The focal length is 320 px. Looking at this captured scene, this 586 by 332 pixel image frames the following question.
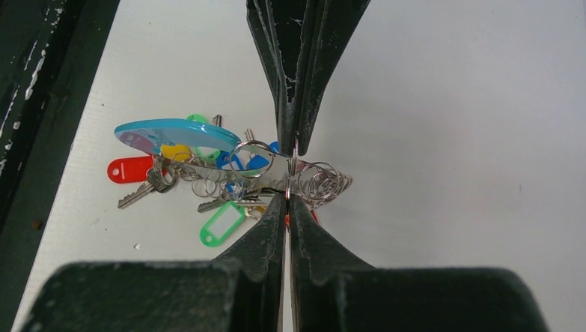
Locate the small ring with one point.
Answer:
[293, 168]

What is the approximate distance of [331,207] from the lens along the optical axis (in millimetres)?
342

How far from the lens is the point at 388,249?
1.160 feet

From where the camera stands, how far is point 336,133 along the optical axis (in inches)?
14.29

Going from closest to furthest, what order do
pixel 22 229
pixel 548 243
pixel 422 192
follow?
1. pixel 22 229
2. pixel 422 192
3. pixel 548 243

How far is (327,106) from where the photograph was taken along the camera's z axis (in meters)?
0.366

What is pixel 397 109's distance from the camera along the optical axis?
1.308ft

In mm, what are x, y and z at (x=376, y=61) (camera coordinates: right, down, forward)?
(104, -130, 402)

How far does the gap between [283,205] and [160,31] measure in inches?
10.83

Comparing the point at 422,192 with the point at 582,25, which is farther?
the point at 582,25

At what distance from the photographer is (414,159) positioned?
1.282ft

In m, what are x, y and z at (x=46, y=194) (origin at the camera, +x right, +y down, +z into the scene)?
(-0.211, 0.024, 0.271)

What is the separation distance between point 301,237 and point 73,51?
325 mm

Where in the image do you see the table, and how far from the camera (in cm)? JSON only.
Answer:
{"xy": [457, 133], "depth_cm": 42.3}

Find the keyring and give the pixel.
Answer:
(173,129)

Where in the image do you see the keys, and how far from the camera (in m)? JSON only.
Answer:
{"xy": [137, 197], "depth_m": 0.280}

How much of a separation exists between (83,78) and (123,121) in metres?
0.060

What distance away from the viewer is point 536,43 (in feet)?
1.703

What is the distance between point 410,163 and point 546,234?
0.234 meters

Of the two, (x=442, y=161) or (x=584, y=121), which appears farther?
(x=584, y=121)

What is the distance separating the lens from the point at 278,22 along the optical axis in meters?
0.121
